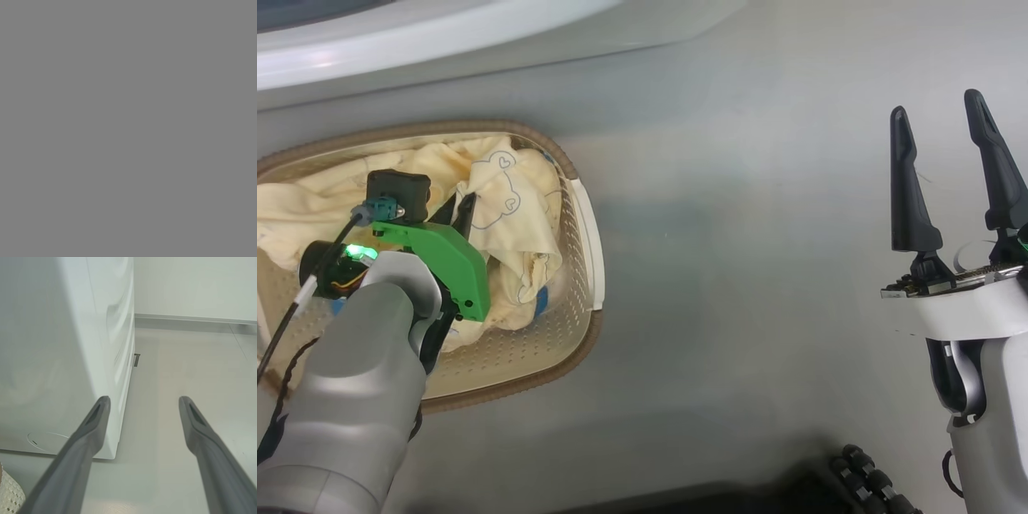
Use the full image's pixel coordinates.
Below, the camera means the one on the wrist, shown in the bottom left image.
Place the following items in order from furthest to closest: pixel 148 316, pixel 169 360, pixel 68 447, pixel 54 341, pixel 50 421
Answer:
1. pixel 148 316
2. pixel 169 360
3. pixel 50 421
4. pixel 54 341
5. pixel 68 447

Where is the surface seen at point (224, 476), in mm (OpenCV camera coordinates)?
(36, 35, 62)

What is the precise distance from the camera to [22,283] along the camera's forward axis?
0.498ft

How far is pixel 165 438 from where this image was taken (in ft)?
1.482

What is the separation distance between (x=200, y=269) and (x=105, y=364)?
0.648 meters

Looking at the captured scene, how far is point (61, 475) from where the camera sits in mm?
63

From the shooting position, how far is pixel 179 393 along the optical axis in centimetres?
57.0

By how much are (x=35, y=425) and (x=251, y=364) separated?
2.504 feet

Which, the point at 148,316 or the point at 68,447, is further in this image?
the point at 148,316

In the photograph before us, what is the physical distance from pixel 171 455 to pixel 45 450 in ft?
0.952

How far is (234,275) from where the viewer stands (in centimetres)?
66.7

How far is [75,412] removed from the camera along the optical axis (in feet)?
0.890

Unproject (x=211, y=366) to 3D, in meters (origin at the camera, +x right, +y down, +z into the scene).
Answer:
(0.319, -0.073, 0.671)

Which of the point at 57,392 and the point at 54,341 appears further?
the point at 57,392

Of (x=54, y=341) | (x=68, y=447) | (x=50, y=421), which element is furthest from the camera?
(x=50, y=421)

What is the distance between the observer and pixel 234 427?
1.545ft

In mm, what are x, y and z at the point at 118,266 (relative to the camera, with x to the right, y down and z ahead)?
(-17, -198, 306)

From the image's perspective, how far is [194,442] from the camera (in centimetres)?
9.0

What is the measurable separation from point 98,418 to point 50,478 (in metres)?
0.038

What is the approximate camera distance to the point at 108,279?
253 mm

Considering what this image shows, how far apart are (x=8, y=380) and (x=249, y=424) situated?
0.567m

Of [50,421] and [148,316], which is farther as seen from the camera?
[148,316]

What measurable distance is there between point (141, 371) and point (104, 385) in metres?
0.395
